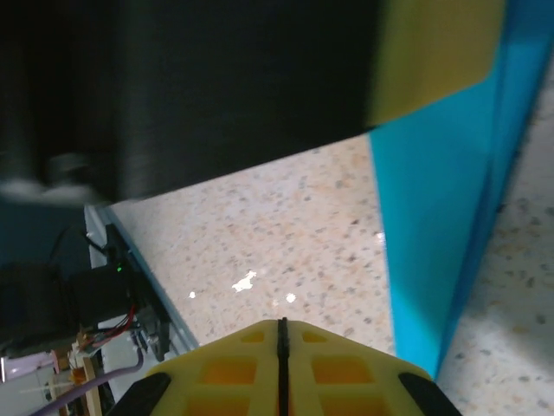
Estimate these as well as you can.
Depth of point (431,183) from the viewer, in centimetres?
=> 9.9
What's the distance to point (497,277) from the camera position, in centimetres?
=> 9.0
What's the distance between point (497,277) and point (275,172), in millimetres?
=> 97
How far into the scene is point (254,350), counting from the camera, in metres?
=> 0.072
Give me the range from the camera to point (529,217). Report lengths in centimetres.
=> 8.2
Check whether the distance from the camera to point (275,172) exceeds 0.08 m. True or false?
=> True.
